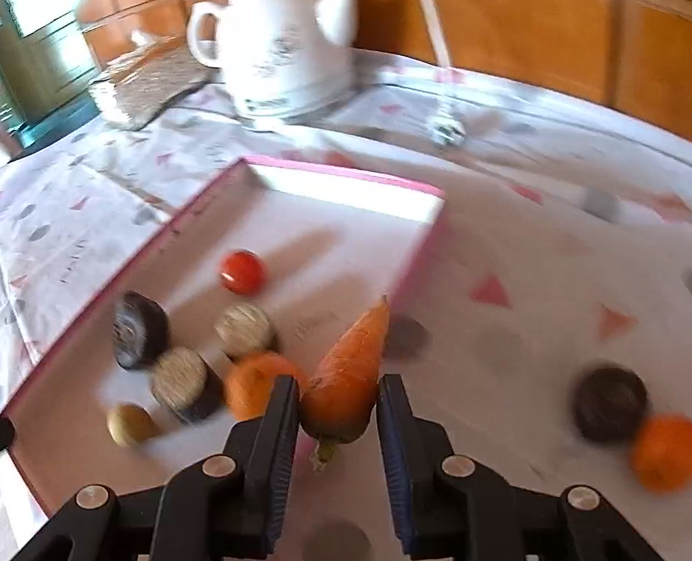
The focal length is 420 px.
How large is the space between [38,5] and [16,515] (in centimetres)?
467.2

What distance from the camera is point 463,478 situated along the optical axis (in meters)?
0.072

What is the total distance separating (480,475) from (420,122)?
37.4cm

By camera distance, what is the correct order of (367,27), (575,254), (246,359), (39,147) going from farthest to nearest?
(39,147) > (367,27) > (575,254) > (246,359)

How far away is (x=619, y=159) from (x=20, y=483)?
1.731 feet

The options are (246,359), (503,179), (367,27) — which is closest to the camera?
(246,359)

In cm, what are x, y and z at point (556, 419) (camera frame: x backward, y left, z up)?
(-18.6, -10.7, -7.1)

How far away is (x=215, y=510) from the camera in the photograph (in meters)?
0.066

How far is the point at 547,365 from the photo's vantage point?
207mm

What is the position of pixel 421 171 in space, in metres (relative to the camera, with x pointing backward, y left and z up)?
(-0.316, -0.059, 0.085)

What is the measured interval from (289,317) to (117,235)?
0.225m

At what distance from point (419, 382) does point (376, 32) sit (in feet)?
1.414

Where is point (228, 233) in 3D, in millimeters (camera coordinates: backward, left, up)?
(-317, 92, 37)

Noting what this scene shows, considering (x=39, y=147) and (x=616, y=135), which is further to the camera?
(x=39, y=147)

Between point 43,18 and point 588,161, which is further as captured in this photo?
point 43,18

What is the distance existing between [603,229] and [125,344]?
0.326m

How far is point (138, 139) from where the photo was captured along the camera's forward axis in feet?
1.701

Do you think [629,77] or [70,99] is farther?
[70,99]

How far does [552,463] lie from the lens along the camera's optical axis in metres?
0.172

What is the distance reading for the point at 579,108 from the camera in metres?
0.332

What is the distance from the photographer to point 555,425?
0.184 metres

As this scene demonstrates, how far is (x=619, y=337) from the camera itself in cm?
20.7

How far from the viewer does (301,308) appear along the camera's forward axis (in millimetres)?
254
